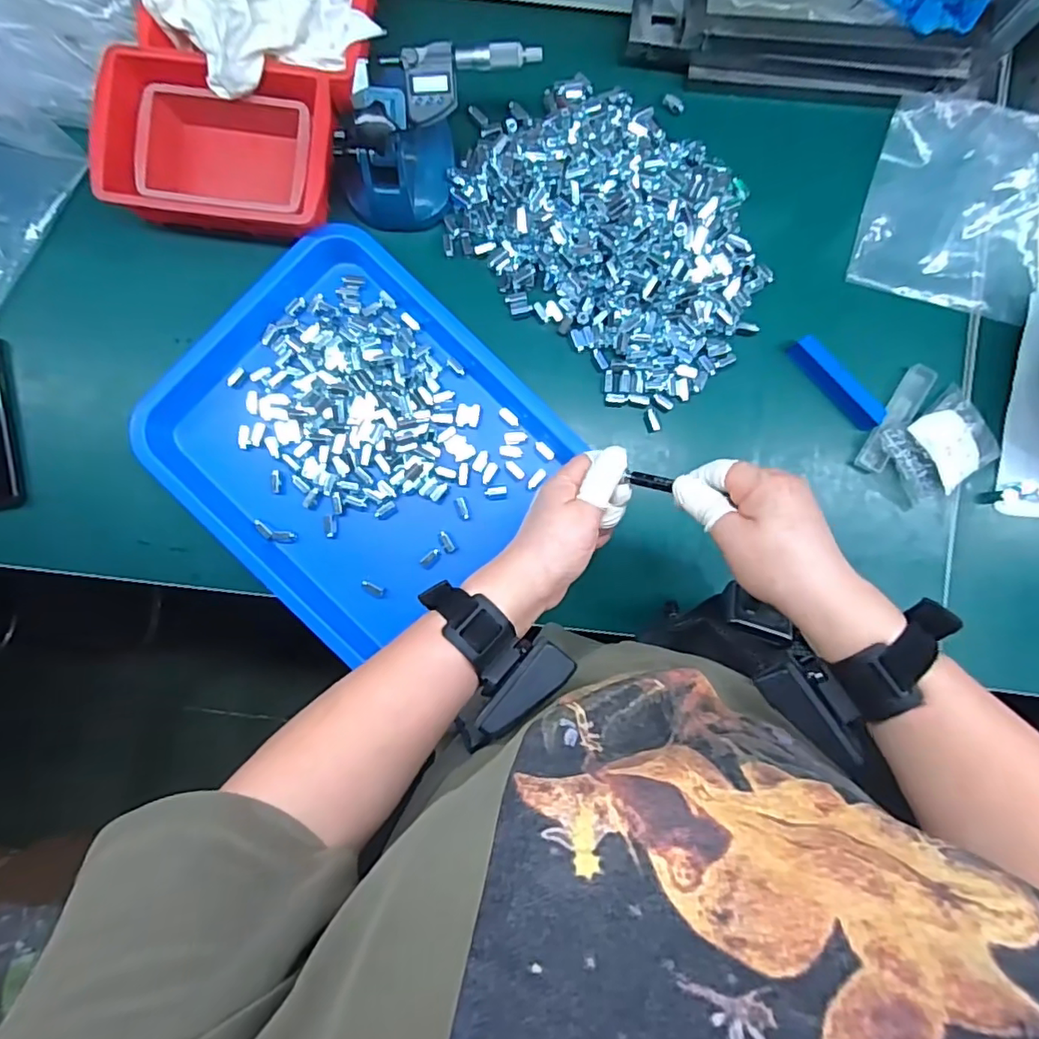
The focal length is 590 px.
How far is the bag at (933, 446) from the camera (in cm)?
57.3
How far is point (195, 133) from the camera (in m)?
0.523
